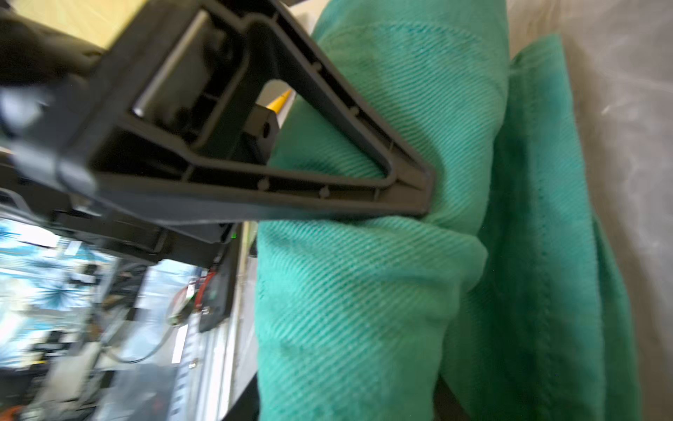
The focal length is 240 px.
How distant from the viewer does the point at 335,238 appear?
6.6cm

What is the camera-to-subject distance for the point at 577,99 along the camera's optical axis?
0.323 feet

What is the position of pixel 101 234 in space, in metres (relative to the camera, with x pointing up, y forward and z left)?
(-0.021, 0.226, 0.229)

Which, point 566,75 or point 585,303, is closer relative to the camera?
point 585,303

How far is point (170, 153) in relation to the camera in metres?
0.06

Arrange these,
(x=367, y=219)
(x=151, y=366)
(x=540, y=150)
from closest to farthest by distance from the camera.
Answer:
(x=367, y=219) < (x=540, y=150) < (x=151, y=366)

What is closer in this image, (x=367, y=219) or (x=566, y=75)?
(x=367, y=219)

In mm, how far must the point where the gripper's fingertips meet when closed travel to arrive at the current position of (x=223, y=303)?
207

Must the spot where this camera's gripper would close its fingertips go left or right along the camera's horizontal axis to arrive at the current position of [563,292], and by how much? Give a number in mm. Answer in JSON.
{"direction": "right", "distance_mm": 73}

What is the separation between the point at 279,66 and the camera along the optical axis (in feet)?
0.25

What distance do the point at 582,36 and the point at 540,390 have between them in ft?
0.46

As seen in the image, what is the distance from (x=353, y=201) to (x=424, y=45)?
0.189 ft

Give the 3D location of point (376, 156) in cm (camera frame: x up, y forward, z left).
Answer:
(1.6, 7.5, -1.2)

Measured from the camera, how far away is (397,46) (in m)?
0.08

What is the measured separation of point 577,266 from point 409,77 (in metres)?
0.08

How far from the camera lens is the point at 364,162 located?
7.8 cm

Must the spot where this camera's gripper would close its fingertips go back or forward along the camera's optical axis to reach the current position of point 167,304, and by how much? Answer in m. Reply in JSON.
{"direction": "forward", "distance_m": 0.318}

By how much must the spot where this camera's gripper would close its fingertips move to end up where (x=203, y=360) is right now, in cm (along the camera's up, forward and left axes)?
(-10.3, 16.5, 15.2)

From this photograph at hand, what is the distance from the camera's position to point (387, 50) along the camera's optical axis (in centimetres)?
8.3

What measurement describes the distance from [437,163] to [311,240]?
47 millimetres

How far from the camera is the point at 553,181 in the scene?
0.09 m

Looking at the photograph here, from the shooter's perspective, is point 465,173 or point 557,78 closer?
point 465,173

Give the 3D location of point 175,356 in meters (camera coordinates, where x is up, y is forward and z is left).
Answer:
(-0.181, 0.315, 0.220)

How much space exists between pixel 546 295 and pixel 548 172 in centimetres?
4.2

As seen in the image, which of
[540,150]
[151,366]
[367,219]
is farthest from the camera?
[151,366]

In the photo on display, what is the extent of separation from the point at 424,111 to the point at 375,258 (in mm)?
49

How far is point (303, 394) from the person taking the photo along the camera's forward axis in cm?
5.5
